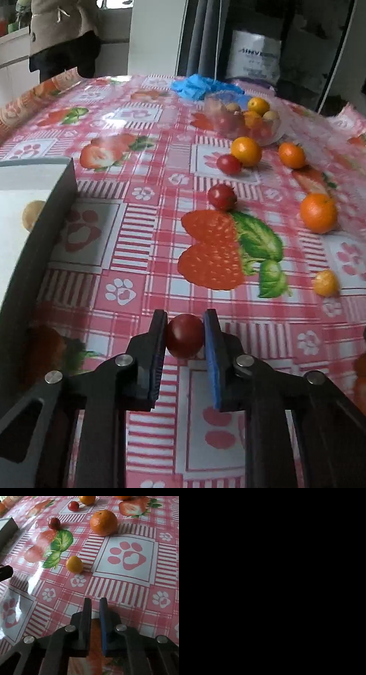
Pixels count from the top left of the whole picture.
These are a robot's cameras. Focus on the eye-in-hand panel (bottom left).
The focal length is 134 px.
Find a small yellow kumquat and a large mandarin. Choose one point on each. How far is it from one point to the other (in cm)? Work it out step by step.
Small yellow kumquat: at (74, 564), depth ≈ 15.6 cm
Large mandarin: at (103, 522), depth ≈ 17.0 cm
Gap in the image plane ≈ 6.6 cm
Depth gap = 17.0 − 15.6 = 1.4 cm
Straight-line distance = √(gap in the image plane² + depth gap²) = √(6.6² + 1.4²) = 6.7 cm
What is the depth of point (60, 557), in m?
0.189
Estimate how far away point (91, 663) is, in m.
0.103
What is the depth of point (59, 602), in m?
0.149
